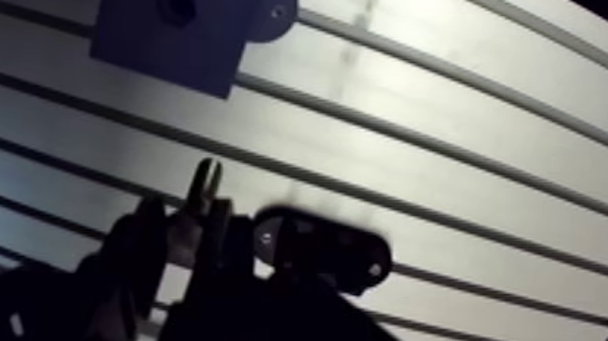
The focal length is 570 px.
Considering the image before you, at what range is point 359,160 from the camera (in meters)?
0.369

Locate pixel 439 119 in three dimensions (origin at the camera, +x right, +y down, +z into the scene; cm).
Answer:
(8.7, -3.2, 35.4)

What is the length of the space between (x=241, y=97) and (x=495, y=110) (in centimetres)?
16.4

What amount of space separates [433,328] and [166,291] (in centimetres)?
21.9

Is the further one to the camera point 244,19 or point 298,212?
point 298,212

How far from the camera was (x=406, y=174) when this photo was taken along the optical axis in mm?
373

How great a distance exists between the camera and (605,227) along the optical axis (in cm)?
39.6

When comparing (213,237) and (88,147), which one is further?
(88,147)

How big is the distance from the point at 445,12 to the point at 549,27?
0.075m

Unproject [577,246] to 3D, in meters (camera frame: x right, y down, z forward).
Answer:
(0.216, 0.060, 0.403)

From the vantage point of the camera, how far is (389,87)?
34.5 centimetres

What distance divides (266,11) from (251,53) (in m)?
0.032

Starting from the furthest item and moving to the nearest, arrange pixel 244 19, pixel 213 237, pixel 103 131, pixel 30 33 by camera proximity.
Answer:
pixel 103 131, pixel 30 33, pixel 244 19, pixel 213 237

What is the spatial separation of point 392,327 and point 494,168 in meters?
0.156

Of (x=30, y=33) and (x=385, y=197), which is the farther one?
(x=385, y=197)

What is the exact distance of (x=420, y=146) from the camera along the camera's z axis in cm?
36.7

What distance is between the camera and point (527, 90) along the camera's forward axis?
1.128ft

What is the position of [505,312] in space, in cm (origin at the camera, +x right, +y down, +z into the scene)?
(16.7, 11.7, 43.5)

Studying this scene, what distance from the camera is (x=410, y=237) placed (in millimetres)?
398

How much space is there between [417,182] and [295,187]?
0.082m

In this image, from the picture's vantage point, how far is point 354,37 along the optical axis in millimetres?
335

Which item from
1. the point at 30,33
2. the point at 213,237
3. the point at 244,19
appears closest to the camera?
the point at 213,237

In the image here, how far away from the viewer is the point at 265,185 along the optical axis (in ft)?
1.243
